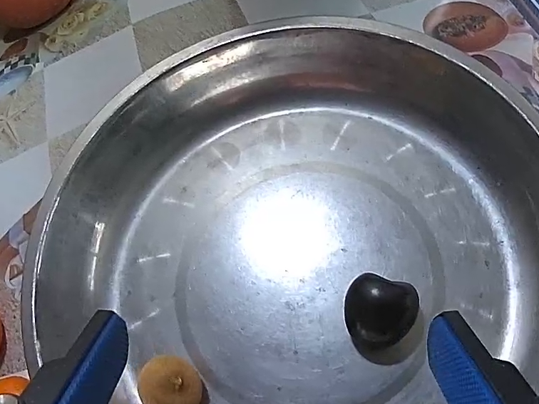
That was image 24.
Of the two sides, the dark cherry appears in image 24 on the right.
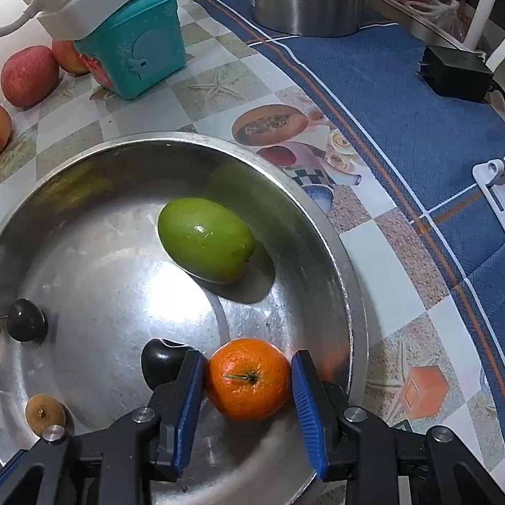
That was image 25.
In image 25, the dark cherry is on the left.
